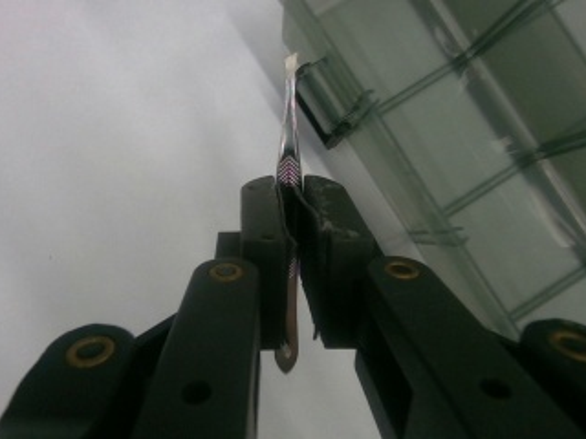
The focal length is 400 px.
Depth reading at the point at (218, 149)? Measure in m. Use a full sentence.
=> In this image, the depth of the point at (218, 149) is roughly 0.157 m.
please estimate depth for the point at (74, 143)
Measure in m. Use a full sentence.
=> The range from the camera to the point at (74, 143) is 0.153 m.
In three-dimensional space, how far apart are the point at (218, 149) and the point at (30, 194)? Measure in m. Use a full sentence.
=> The point at (30, 194) lies at a distance from the point at (218, 149) of about 0.078 m.
Is distance camera to the point at (13, 28) smaller than 0.07 m?
=> no
